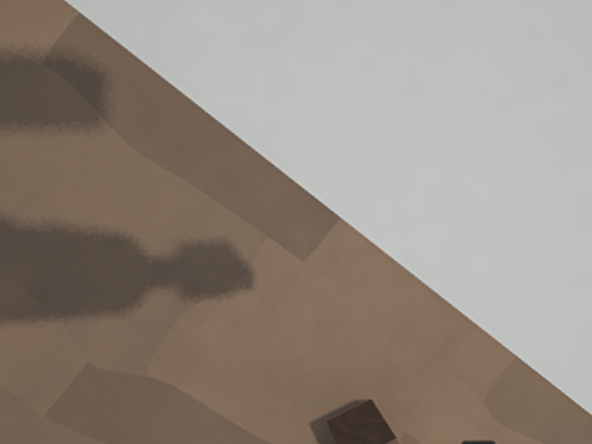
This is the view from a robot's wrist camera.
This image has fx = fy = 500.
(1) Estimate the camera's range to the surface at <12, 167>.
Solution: 8 inches
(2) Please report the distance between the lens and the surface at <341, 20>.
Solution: 8 inches
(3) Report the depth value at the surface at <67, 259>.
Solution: 8 inches
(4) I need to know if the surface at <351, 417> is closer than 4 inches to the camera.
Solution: nope
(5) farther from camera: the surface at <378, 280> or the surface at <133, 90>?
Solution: the surface at <378, 280>
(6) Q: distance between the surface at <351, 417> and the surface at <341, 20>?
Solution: 7 inches
